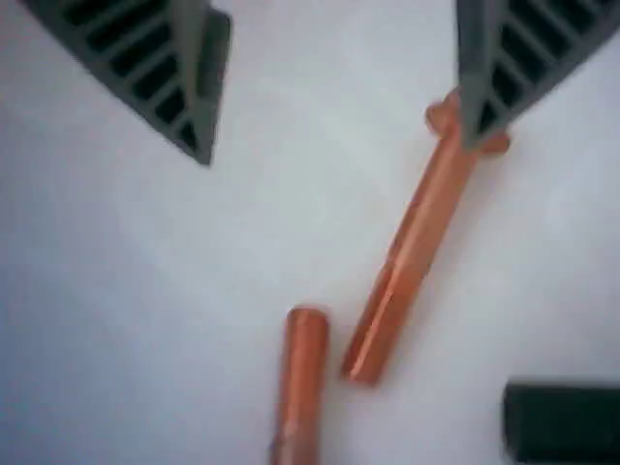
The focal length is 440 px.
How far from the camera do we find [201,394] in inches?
10.43

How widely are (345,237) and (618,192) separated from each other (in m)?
0.127

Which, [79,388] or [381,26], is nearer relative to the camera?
[381,26]

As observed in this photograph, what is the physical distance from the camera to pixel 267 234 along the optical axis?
21.8 centimetres

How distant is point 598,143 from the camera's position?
7.64 inches

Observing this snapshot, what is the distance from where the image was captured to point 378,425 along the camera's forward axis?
273 millimetres

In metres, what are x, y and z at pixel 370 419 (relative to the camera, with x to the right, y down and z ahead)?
(0.044, 0.119, 0.272)

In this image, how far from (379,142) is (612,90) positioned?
0.323 feet

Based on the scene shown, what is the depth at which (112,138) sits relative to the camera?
0.645 ft

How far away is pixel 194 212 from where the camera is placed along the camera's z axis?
0.698ft

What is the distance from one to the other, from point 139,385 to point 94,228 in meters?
0.103

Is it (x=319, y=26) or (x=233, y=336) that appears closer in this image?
(x=319, y=26)

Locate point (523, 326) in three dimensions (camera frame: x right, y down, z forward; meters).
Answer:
(0.120, 0.054, 0.237)

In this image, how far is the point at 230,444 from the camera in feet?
0.930

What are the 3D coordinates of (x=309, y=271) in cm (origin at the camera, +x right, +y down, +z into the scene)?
(0.5, 2.3, 22.6)

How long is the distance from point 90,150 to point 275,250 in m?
0.097

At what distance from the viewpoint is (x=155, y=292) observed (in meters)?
0.233

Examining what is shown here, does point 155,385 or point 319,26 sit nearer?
point 319,26

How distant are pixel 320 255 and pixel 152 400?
14.2 cm

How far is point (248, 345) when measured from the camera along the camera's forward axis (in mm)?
248

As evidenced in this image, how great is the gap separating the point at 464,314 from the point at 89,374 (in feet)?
0.706
